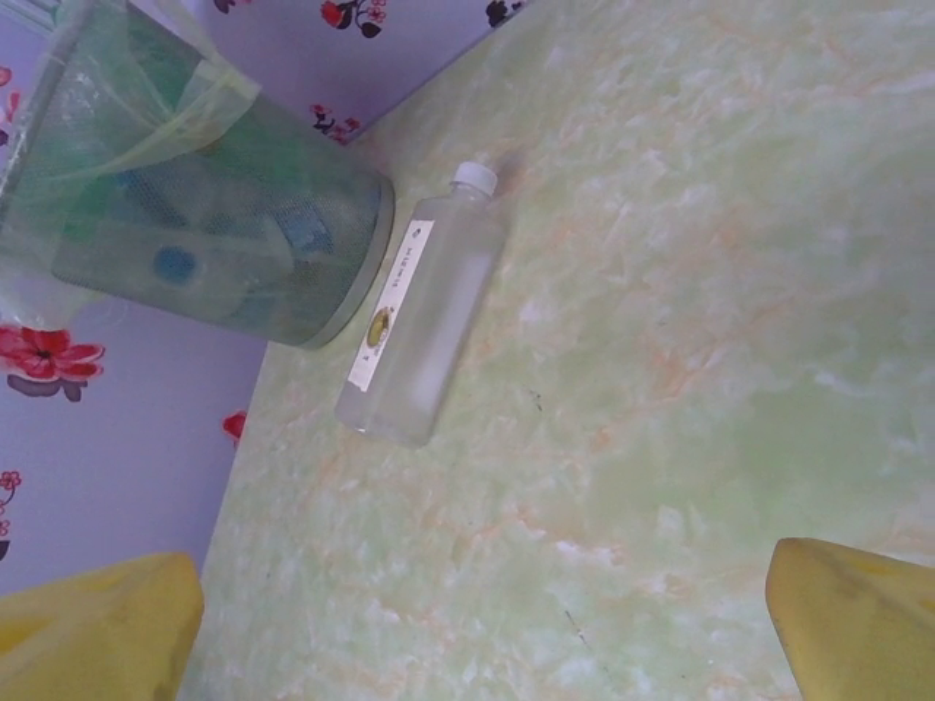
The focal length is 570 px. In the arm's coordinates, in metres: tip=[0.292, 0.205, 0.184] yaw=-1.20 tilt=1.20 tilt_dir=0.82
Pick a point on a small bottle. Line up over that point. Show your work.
Small bottle: at (390, 397)
Where the gripper would land: (858, 635)
Gap right in the picture ≈ -0.214 m
Gap up in the picture ≈ 0.157 m
Picture right, in the arm's axes = (cos(yaw), sin(yaw)) = (cos(-1.20), sin(-1.20)) = (0.362, -0.932)
Picture up, in the arm's axes = (-sin(yaw), cos(yaw)) = (0.932, 0.362)
Move = gap right * picture right + gap up * picture up = -0.214 * (0.362, -0.932) + 0.157 * (0.932, 0.362) = (0.069, 0.256) m
New position = tip + move = (0.292, 0.205) + (0.069, 0.256) = (0.361, 0.461) m
Length of the move = sqrt(0.069^2 + 0.256^2) = 0.265 m
Lined up to begin with (within 0.02 m)? 0.265 >= 0.02, so no
